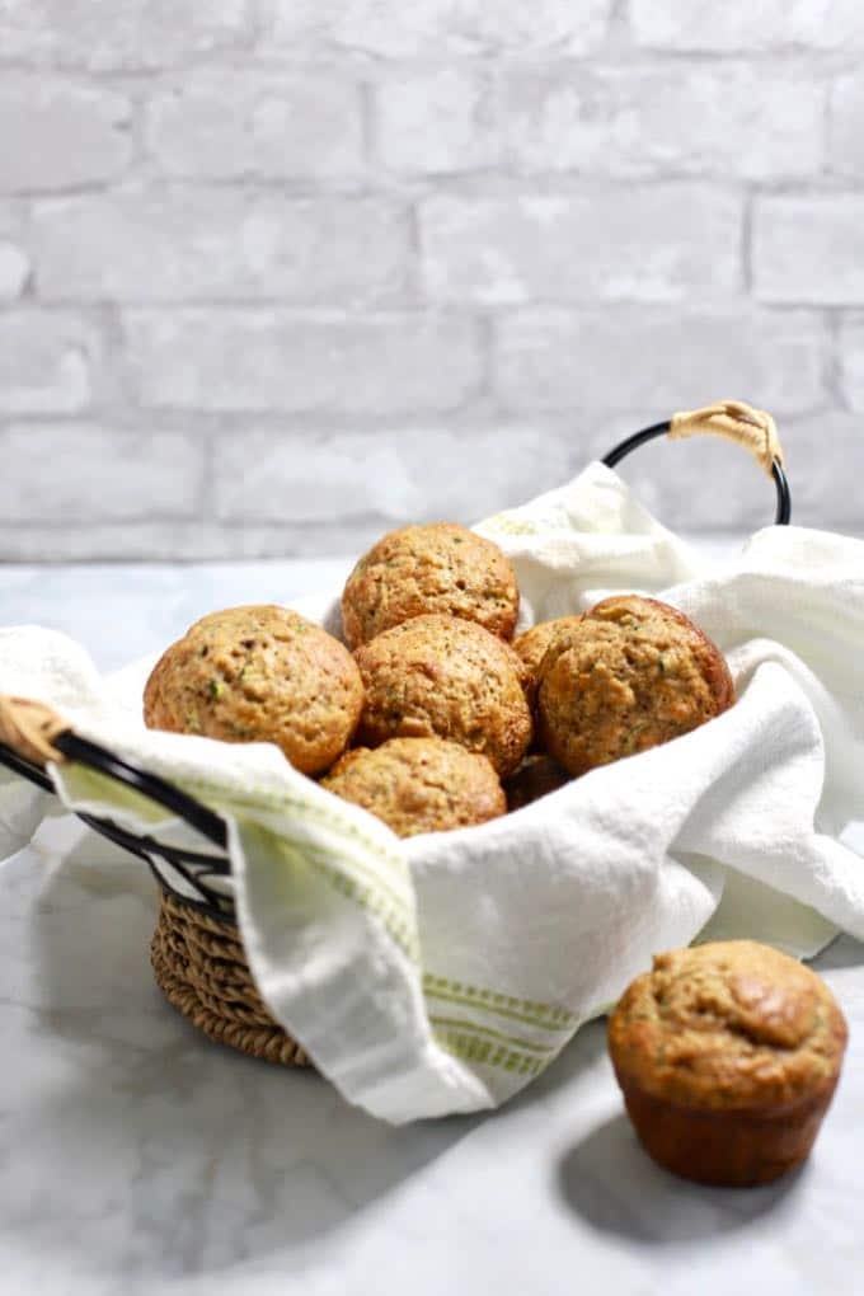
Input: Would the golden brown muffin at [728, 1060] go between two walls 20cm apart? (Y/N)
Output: Y.
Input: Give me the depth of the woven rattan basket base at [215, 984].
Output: The camera is 69.3cm from the woven rattan basket base at [215, 984].
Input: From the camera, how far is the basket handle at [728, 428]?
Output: It's roughly 92.5cm from the lens.
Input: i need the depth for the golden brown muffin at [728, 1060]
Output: I'd say 62.3cm.
